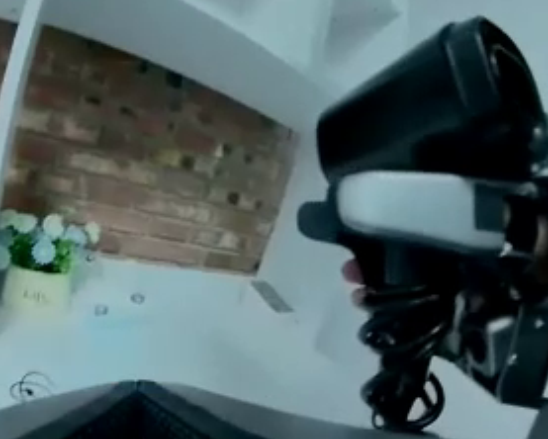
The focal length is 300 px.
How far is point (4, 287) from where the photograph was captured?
33.8 cm

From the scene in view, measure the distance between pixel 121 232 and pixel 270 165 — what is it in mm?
476

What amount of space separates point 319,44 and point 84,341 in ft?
2.069

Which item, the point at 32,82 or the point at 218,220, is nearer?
the point at 32,82

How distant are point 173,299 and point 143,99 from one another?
0.465m

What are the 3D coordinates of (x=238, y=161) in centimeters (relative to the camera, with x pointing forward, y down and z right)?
(82.0, -15.8, -9.0)

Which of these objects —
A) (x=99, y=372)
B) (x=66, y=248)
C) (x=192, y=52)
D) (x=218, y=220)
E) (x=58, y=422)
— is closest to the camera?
(x=58, y=422)

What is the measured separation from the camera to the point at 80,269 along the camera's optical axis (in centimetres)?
48.4

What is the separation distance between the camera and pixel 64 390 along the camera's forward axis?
10.44 inches

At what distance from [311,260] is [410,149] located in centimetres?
65.0

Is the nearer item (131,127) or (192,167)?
(131,127)

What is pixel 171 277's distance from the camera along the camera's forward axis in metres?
0.659

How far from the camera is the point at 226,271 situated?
35.25 inches

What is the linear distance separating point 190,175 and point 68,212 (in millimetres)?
315

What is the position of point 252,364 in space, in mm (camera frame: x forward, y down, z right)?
(551, 275, -26)

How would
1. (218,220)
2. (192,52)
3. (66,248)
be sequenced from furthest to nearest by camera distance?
(218,220) → (192,52) → (66,248)

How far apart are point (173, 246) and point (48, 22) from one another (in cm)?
57.7

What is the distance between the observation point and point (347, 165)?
18.8cm

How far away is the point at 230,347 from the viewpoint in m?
0.580

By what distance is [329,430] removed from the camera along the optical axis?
0.077 m

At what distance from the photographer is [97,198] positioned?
56.5 cm

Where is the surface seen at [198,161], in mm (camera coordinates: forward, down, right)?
(731, -148, -179)

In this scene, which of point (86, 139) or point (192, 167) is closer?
point (86, 139)
